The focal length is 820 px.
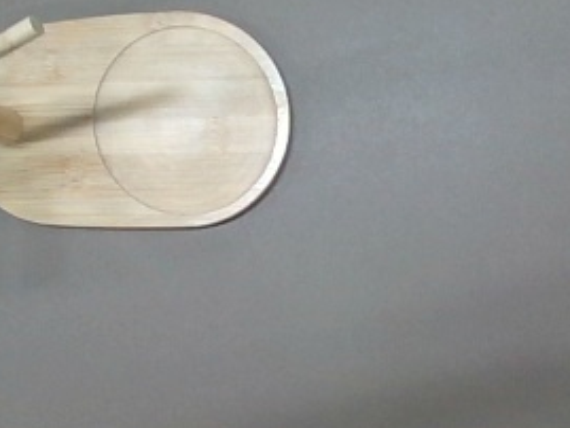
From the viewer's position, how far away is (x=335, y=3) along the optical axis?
1.782 ft

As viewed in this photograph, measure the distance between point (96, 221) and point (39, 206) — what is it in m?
0.039

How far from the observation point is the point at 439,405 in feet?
1.742

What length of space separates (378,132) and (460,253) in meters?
0.095

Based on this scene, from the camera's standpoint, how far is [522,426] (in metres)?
0.524

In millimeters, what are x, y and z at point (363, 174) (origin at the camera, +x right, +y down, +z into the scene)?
(52, -24, 539)

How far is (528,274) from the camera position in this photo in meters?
0.525

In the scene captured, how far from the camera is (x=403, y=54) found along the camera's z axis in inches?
21.16

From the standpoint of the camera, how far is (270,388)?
0.545m

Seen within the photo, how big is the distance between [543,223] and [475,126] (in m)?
0.077

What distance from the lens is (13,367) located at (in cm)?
56.7

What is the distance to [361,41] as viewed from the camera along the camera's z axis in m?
0.541

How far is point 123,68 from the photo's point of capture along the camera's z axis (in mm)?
552

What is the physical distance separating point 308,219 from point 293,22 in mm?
125

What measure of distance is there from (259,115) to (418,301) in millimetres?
157

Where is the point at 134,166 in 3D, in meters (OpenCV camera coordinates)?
(-0.096, -0.029, 0.549)

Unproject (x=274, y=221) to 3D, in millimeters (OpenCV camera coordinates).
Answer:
(-6, 6, 546)

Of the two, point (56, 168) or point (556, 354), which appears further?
point (56, 168)

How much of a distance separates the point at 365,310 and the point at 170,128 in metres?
0.172
